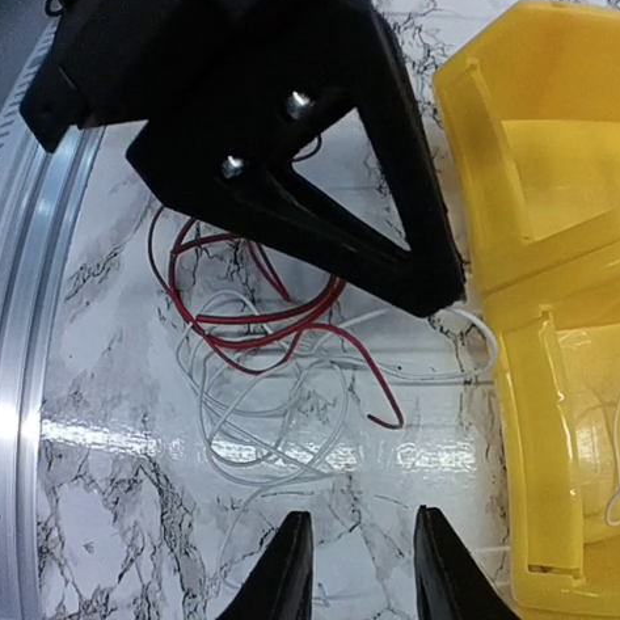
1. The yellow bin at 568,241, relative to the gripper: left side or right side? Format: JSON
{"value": "right"}
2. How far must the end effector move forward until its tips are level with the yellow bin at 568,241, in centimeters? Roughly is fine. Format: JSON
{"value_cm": 7}
